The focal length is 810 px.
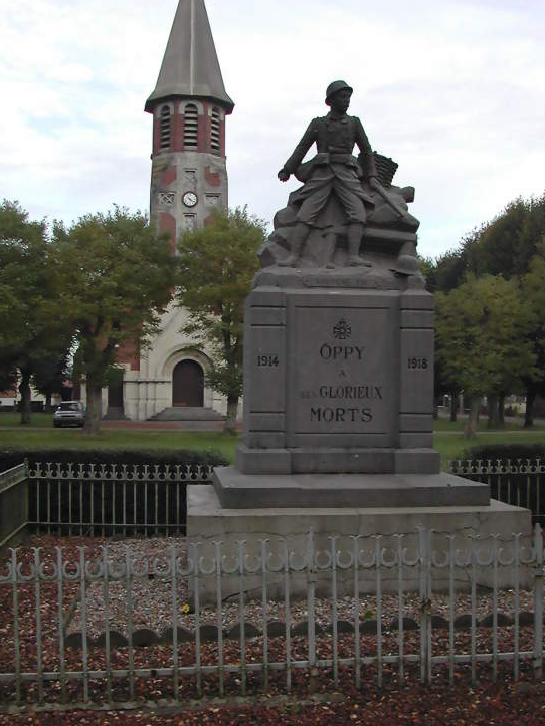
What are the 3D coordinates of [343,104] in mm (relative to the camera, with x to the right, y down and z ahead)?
(848, -3088, 9664)

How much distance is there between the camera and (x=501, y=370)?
1398 inches

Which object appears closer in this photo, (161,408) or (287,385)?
(287,385)

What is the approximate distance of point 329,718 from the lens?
4862 millimetres

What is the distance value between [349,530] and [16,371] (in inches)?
1706

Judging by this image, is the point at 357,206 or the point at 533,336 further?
the point at 533,336

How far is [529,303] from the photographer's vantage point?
34.1 m

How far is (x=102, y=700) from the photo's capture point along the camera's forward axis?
5.15m

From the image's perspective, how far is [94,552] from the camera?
35.7 ft

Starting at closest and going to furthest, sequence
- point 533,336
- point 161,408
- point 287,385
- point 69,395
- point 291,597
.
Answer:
1. point 291,597
2. point 287,385
3. point 533,336
4. point 161,408
5. point 69,395

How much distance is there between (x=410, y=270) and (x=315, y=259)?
1162 mm

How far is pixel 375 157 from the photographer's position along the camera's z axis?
10472mm

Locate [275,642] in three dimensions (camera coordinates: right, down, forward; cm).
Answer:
(2, 215, 623)

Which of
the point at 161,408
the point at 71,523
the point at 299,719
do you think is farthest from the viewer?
the point at 161,408

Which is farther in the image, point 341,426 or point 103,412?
point 103,412

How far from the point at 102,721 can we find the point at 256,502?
11.5 feet

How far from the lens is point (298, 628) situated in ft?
18.8

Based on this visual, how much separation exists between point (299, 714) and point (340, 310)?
5.20 meters

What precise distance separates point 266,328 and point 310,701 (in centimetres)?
471

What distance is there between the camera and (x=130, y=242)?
3379cm

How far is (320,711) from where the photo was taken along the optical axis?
195 inches

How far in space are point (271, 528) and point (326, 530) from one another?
1.73 ft

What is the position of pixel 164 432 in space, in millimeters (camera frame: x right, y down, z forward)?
(-4870, 3129, 36616)
